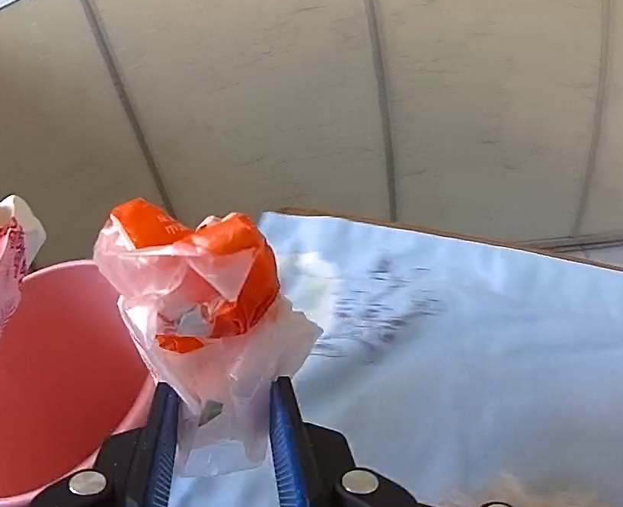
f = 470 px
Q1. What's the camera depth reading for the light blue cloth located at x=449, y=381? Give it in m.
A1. 0.248 m

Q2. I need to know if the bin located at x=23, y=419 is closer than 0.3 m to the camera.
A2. no

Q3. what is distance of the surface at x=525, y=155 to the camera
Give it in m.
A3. 0.750 m

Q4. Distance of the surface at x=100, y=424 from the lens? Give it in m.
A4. 0.445 m

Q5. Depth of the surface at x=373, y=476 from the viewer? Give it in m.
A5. 0.081 m

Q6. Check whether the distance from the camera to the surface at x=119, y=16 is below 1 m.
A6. yes

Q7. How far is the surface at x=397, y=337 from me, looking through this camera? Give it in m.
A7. 0.272 m

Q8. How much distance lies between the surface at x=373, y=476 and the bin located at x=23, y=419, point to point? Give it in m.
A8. 0.415 m

